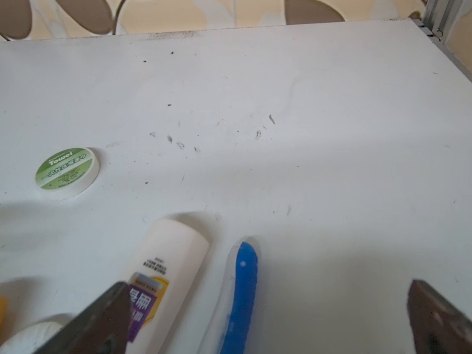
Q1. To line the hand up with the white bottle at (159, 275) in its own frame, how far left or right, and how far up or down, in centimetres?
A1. Left by 6.8 centimetres; down by 6.0 centimetres

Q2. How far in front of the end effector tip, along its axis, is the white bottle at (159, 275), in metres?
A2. 0.058 metres

